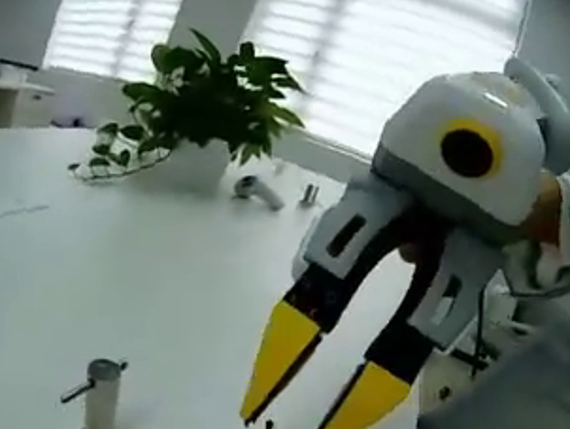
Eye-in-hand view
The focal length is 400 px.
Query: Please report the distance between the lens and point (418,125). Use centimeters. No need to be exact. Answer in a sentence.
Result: The depth of point (418,125) is 16 cm.
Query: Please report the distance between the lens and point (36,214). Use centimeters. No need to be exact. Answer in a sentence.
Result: The depth of point (36,214) is 50 cm.
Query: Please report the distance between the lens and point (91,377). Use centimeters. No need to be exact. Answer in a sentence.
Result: The depth of point (91,377) is 18 cm.
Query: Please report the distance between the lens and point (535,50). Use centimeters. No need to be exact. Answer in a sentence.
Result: The depth of point (535,50) is 197 cm.
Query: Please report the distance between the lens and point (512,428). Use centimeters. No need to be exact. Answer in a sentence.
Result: The depth of point (512,428) is 25 cm.
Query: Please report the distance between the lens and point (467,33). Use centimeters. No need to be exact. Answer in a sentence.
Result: The depth of point (467,33) is 217 cm.
